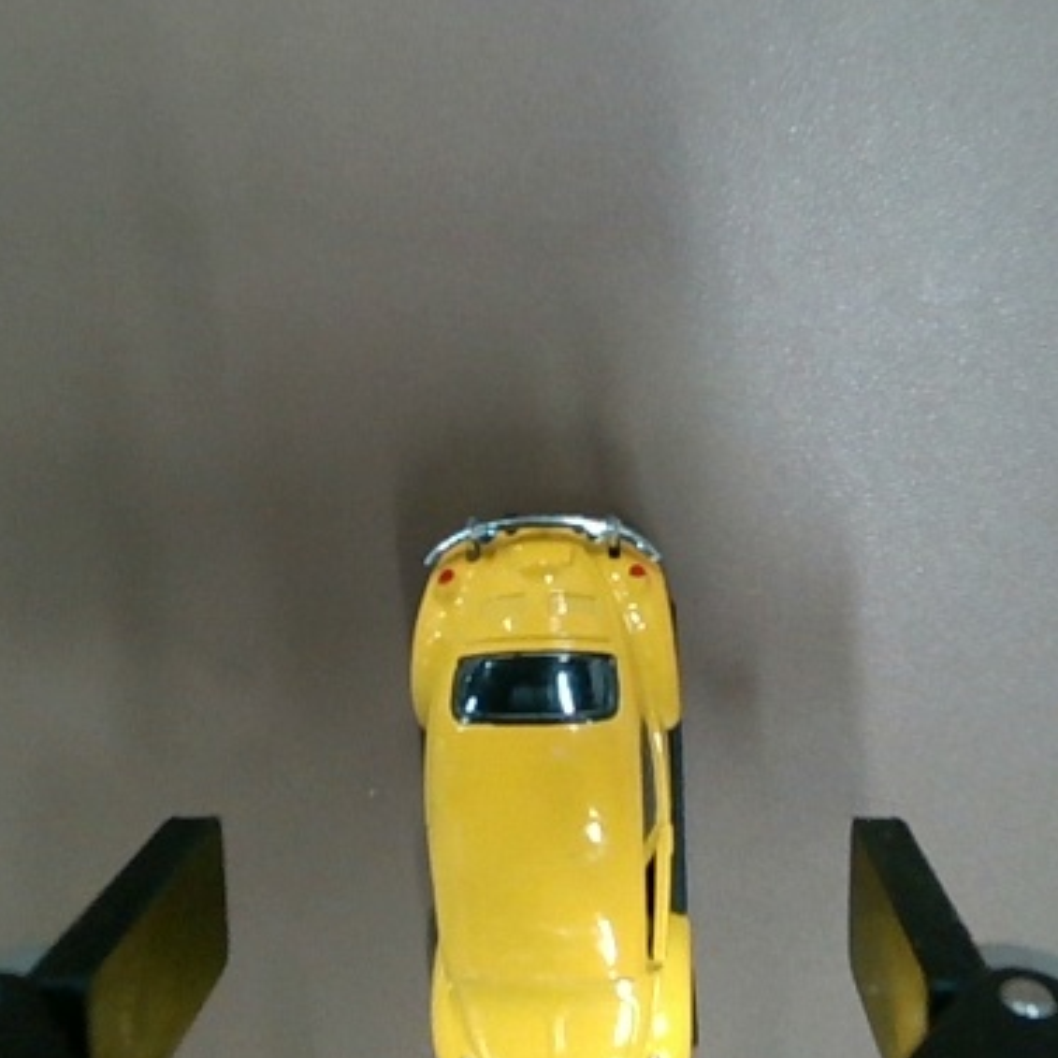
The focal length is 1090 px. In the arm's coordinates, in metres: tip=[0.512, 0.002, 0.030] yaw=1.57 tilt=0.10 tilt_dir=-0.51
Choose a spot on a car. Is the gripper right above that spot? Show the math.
Car: pixel (548, 823)
Where the gripper would land: (540, 830)
Error right in the image: about 0.001 m
Error up in the image: about 0.001 m
Image right, in the arm's axes = (cos(yaw), sin(yaw)) = (cos(1.57), sin(1.57)) = (0.001, 1.000)
Image up, in the arm's axes = (-sin(yaw), cos(yaw)) = (-1.000, 0.001)
Move = error right * image right + error up * image up = 0.001 * (0.001, 1.000) + 0.001 * (-1.000, 0.001) = (-0.001, 0.001) m
Target = tip + move = (0.512, 0.002) + (-0.001, 0.001) = (0.511, 0.003) m
Length of the move = sqrt((-0.001)^2 + 0.001^2) = 0.001 m
Lined up (within 0.02 m)? 0.001 < 0.02, so yes
